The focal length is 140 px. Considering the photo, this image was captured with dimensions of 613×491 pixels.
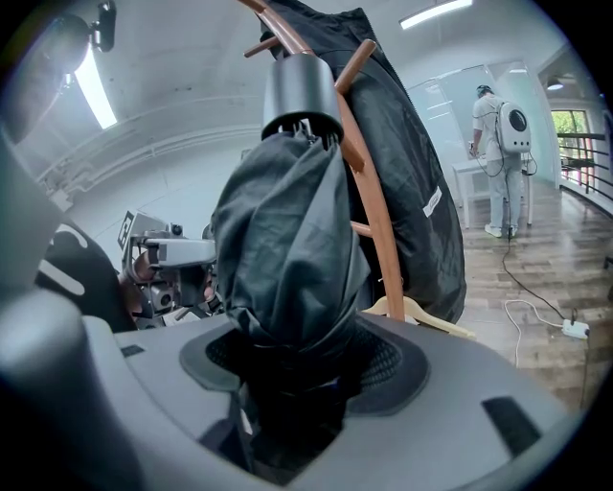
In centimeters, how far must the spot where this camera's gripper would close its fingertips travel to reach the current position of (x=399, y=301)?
23.5

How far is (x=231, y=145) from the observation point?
2.507 m

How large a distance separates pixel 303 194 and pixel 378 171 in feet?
0.525

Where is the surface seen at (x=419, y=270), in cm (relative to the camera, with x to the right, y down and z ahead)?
(18.3, 4.6, 20.1)

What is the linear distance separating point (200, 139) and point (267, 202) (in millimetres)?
3378

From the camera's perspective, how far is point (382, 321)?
79 millimetres

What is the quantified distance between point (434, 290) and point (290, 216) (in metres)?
0.290

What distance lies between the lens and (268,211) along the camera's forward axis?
0.210 ft

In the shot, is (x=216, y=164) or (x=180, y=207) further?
(x=216, y=164)

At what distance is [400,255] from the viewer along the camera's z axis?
0.210 meters

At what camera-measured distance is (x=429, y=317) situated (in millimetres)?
246

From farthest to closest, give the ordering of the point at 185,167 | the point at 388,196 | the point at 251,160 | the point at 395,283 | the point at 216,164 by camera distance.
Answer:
the point at 216,164 > the point at 185,167 > the point at 395,283 > the point at 388,196 > the point at 251,160

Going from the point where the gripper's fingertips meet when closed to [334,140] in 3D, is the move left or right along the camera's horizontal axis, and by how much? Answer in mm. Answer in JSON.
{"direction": "right", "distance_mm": 25}

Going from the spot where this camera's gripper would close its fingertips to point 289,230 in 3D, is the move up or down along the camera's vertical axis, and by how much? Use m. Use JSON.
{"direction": "up", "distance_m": 0.059}

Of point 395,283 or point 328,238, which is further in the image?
point 395,283

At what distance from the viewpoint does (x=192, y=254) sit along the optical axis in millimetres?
134

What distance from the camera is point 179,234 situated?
7.53 inches

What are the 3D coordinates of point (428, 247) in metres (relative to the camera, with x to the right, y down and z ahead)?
(0.182, 0.008, 0.180)

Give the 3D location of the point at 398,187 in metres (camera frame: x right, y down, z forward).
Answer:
(0.122, -0.073, 0.166)

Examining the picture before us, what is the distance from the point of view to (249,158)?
6.6 centimetres

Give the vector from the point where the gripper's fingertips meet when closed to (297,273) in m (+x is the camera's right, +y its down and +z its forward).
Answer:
(0.003, -0.039, -0.042)

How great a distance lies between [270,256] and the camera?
6.6 cm

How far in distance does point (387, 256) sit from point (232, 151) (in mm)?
3488

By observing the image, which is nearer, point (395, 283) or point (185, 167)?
point (395, 283)

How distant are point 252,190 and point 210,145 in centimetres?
342.4

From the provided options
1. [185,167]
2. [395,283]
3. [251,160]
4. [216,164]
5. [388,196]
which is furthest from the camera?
[216,164]

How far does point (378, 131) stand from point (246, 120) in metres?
3.638
